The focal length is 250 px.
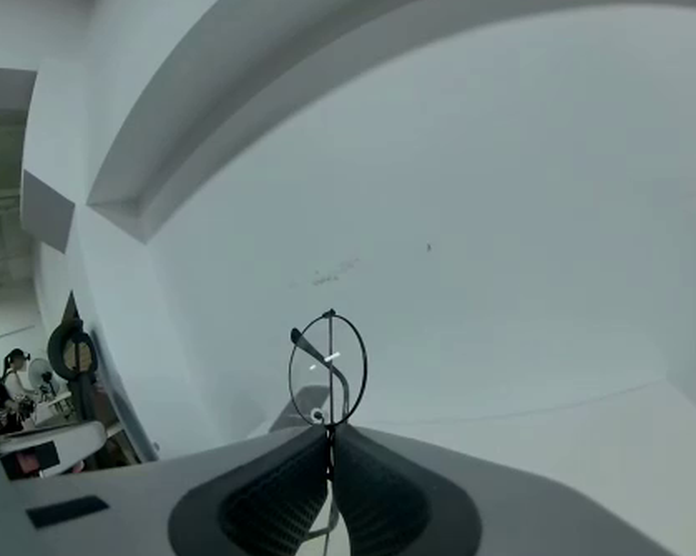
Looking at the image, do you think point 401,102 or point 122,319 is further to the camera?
point 122,319

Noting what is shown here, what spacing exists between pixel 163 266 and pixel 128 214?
0.228 meters

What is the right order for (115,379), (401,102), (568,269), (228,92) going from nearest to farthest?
(568,269) < (401,102) < (228,92) < (115,379)

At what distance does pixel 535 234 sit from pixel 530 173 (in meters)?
0.078

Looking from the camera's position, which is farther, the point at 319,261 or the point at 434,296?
the point at 319,261

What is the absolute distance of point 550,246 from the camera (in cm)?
27.8

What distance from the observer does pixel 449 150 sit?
31.1cm

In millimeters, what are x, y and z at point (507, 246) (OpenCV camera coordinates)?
(207, -45, 301)

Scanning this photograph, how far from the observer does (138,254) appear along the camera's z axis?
24.46 inches

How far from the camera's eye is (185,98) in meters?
0.396

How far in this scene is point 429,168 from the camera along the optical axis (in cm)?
32.6

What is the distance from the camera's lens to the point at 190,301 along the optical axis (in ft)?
1.906

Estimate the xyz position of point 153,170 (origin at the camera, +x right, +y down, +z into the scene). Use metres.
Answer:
(-0.514, -0.306, 0.554)

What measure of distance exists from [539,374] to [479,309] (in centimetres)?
13.5

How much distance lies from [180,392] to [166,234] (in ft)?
1.514

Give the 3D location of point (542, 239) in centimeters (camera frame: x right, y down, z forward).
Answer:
(24.8, -5.4, 28.2)

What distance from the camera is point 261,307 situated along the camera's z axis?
18.88 inches

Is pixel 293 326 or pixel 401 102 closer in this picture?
pixel 401 102

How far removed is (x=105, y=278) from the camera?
521 millimetres

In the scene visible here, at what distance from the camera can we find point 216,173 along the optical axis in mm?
476

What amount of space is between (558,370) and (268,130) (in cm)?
60.4

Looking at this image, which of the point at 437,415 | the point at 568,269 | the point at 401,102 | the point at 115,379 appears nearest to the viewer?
the point at 568,269

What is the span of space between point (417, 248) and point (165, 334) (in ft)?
2.391
